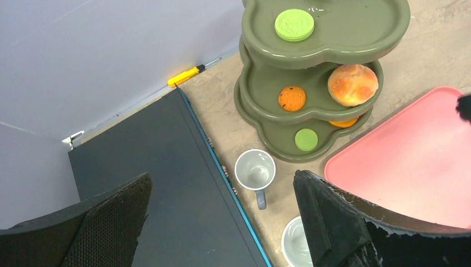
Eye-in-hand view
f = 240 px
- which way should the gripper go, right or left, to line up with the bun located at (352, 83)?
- Right
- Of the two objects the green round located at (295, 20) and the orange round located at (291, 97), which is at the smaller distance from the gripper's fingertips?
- The green round
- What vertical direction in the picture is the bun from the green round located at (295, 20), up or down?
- Down
